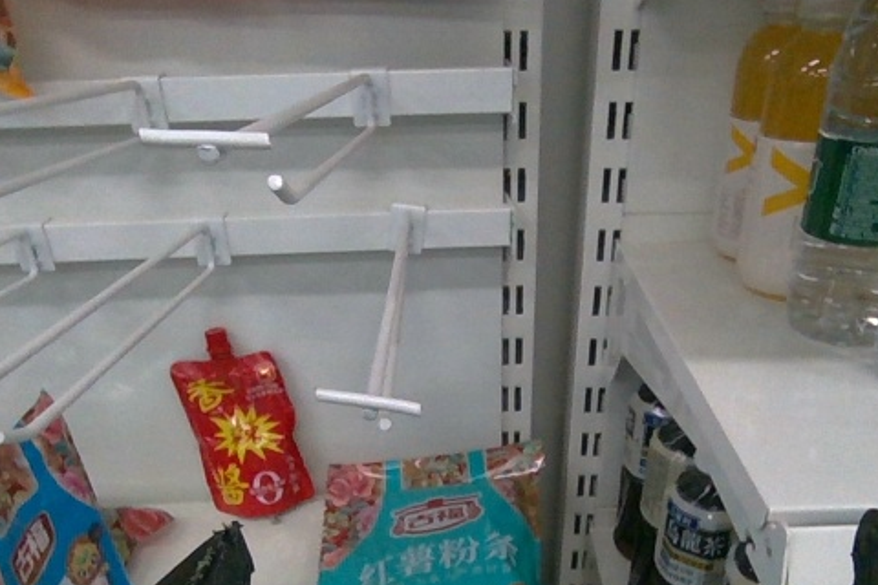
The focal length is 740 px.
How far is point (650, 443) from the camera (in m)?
0.62
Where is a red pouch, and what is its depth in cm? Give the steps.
Position in the image: (235, 399)
Edges: (197, 437), (291, 405)
Size in pixels = sqrt((291 - 197)**2 + (437 - 405)**2) = 99 px
True size ~ 8.5 cm
Depth = focal length * true size / size in pixels = 740 * 8.5 / 99 = 63.5 cm
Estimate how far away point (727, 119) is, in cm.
55.3
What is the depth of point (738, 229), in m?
0.53
